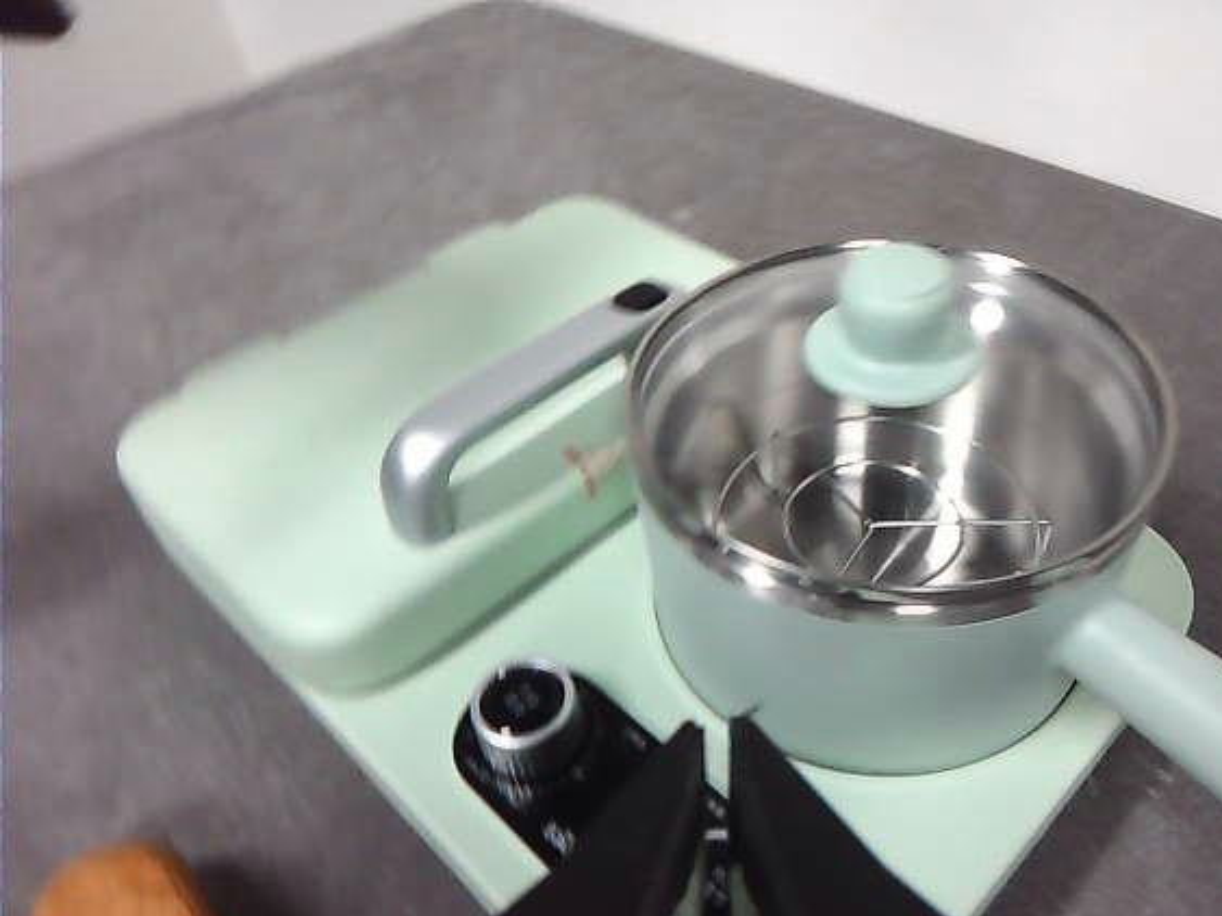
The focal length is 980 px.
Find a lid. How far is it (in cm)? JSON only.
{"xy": [808, 476], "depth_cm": 34.9}
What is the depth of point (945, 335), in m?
0.267
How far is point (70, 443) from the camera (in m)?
0.518
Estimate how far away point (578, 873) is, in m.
0.084
